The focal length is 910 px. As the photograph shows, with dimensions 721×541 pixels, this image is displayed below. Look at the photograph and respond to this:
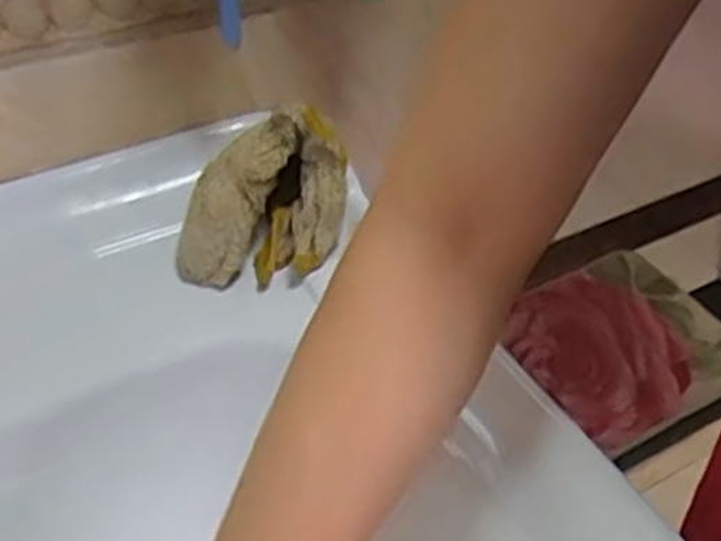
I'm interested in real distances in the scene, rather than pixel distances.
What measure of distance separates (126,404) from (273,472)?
0.171 m

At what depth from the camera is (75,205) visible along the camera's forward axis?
590mm

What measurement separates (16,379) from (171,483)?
10.2 centimetres

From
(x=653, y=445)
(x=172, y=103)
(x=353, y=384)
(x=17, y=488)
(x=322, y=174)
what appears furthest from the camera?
(x=653, y=445)

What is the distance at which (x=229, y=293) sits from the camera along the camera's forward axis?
0.571m

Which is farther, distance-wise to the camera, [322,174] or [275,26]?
[275,26]

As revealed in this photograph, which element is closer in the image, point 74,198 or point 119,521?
point 119,521

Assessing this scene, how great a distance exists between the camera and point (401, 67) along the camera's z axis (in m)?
0.694

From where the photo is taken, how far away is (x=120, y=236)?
0.594 metres

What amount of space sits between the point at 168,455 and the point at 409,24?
0.360 metres

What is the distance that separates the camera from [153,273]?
0.581 metres

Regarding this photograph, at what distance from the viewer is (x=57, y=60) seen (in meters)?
0.570

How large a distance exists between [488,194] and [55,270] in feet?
1.050

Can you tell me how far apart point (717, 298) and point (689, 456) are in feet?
1.336

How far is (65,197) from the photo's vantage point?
0.594 metres

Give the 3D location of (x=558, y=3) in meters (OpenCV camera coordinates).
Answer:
(0.064, -0.087, 0.292)

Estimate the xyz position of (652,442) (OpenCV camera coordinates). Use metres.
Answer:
(0.457, 0.270, 1.391)

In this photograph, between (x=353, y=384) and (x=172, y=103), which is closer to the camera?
(x=353, y=384)

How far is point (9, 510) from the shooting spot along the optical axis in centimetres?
47.9

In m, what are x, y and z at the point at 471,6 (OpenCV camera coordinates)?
(0.039, -0.092, 0.315)

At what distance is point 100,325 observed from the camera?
539 mm

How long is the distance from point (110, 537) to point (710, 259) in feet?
4.719

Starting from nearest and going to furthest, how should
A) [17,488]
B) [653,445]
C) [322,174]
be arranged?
[17,488] → [322,174] → [653,445]
